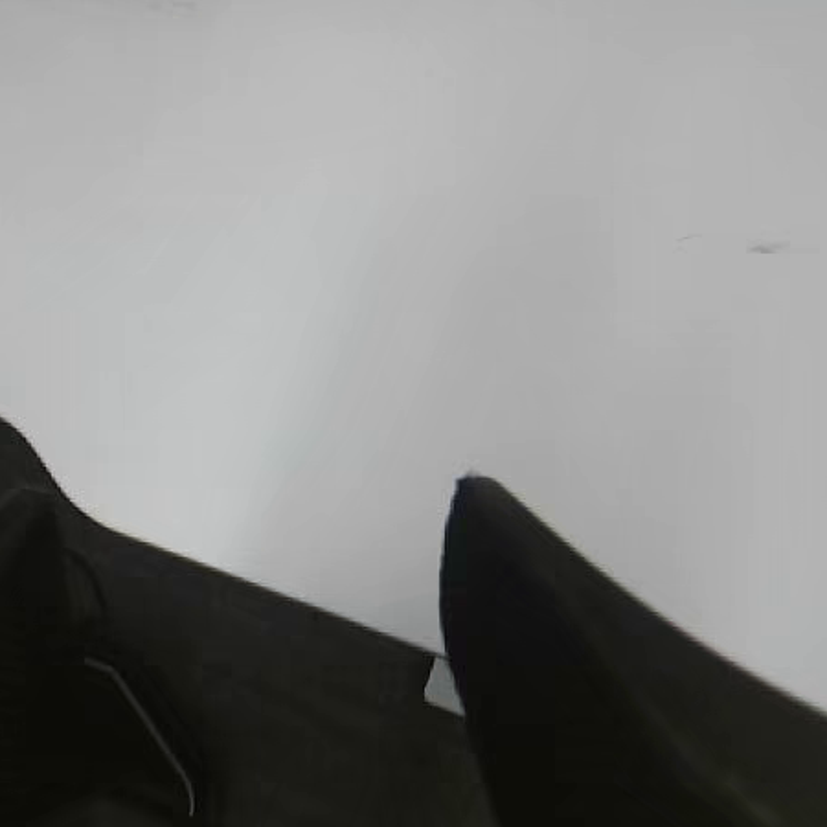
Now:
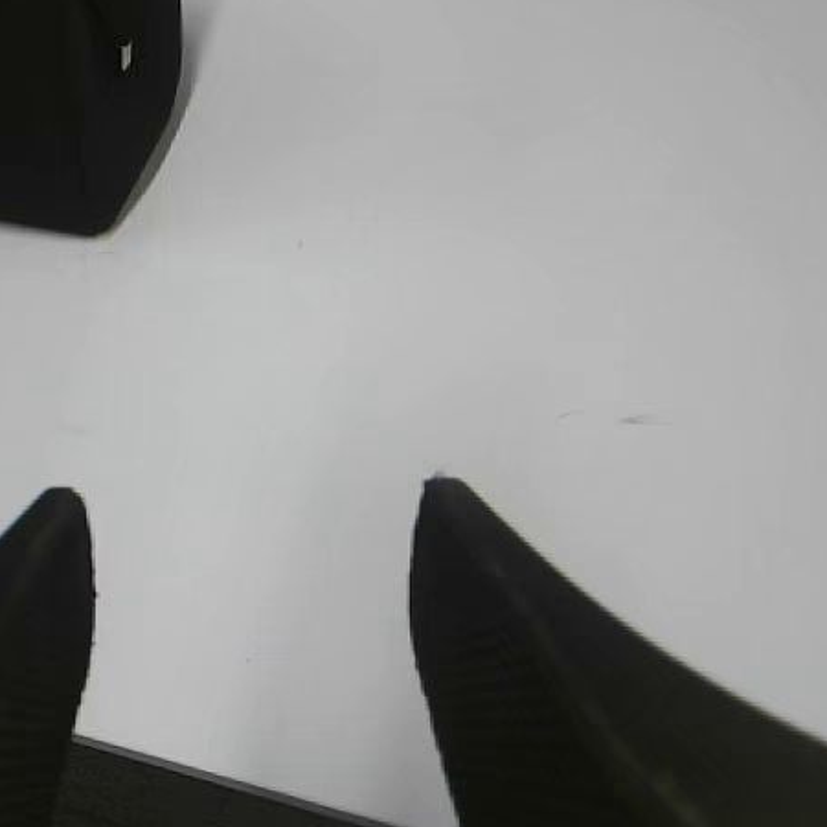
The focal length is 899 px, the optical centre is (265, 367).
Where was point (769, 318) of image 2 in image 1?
out of view
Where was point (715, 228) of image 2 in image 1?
out of view
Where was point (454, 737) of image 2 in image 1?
on the gripper
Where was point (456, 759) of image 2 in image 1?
on the gripper
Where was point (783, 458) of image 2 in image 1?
out of view
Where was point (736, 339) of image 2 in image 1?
out of view
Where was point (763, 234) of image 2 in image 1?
out of view
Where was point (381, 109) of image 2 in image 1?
out of view
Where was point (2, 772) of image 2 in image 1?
on the gripper
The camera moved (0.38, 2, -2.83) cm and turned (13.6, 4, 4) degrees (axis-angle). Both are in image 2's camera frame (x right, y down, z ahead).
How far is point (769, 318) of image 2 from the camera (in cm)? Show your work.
In image 1: out of view, so can't triangulate
Estimated depth ≈ 37.5 cm
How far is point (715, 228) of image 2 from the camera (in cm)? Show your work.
In image 1: out of view, so can't triangulate
Estimated depth ≈ 40.2 cm
